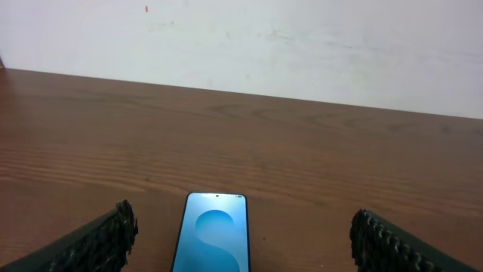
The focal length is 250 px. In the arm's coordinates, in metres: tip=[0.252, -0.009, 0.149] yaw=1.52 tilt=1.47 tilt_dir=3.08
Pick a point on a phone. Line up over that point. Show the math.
Phone: at (212, 250)
Where the gripper would land: below the image
Gap right in the image ≈ -0.013 m
Gap up in the image ≈ 0.084 m
Image right, in the arm's axes = (cos(yaw), sin(yaw)) = (cos(1.52), sin(1.52)) = (0.051, 0.999)
Image up, in the arm's axes = (-sin(yaw), cos(yaw)) = (-0.999, 0.051)
Move = gap right · image right + gap up · image up = -0.013 · (0.051, 0.999) + 0.084 · (-0.999, 0.051) = (-0.085, -0.009) m
Goal = tip + move = (0.252, -0.009) + (-0.085, -0.009) = (0.167, -0.018) m
Length of the move = √((-0.085)² + (-0.009)²) = 0.085 m
Lined up before the move (within 0.02 m)? 0.085 ≥ 0.02, so no
